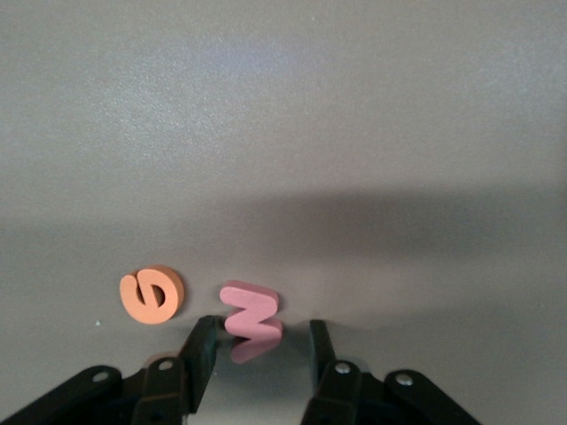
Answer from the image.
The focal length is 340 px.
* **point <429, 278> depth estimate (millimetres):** 148
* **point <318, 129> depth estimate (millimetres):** 142
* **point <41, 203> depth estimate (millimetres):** 153
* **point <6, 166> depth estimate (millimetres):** 152
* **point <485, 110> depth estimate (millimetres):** 137
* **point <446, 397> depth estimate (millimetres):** 99
